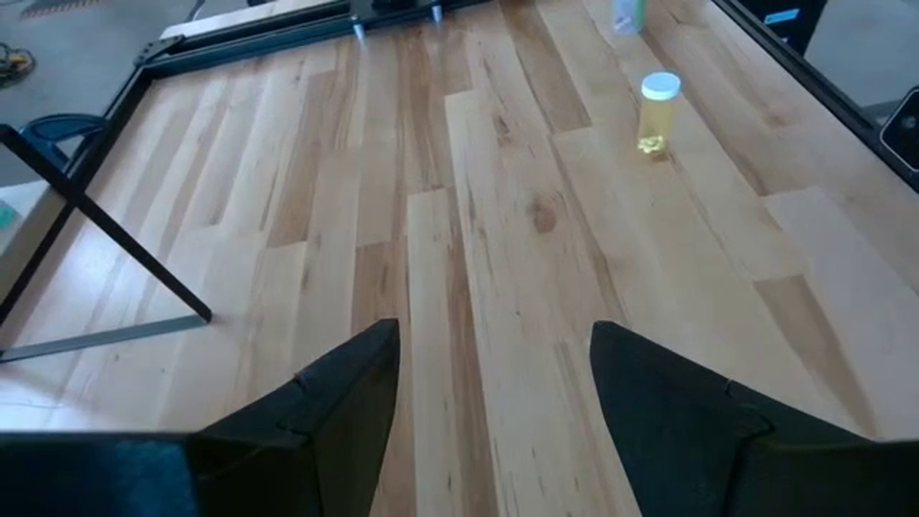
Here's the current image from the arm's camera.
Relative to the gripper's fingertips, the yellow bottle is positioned 0.138m right, 0.063m up and 0.274m forward.
